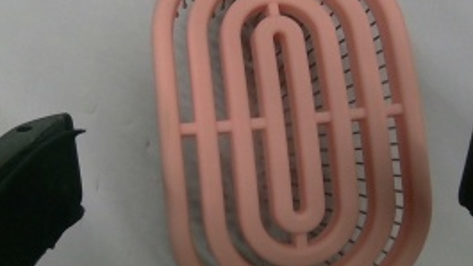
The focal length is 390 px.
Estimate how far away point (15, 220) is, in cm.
6.4
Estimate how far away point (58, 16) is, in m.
0.143
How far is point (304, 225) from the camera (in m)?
0.108
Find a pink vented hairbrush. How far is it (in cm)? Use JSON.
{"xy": [293, 147], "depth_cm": 11.3}
